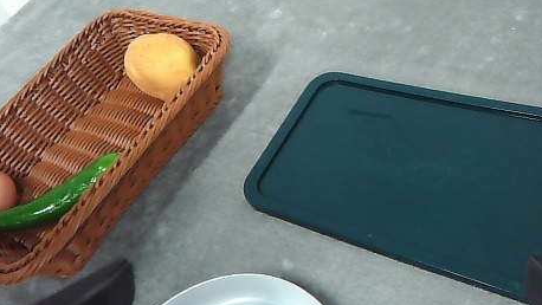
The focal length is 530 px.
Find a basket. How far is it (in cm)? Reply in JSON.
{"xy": [78, 111], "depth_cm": 57.9}
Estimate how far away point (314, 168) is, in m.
0.464
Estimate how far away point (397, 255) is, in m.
0.391
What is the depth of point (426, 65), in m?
0.515
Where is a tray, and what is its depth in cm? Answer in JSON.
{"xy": [457, 186], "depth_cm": 41.7}
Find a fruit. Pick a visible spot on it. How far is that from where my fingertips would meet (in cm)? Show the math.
Where the fingertips would meet: pixel (333, 274), depth: about 12.3 cm
Fruit: pixel (160, 59), depth: about 50.5 cm
Forward = object depth - fingertip depth = 50.5 - 12.3 = 38.2 cm
Right of the fingertips: about -16.0 cm
Down from the fingertips: about -11.2 cm
Straight-line distance = sqrt(forward^2 + right^2 + down^2) = sqrt(38.2^2 + (-16.0)^2 + (-11.2)^2) = 42.9 cm
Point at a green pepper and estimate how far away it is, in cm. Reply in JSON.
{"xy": [44, 209], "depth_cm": 46.7}
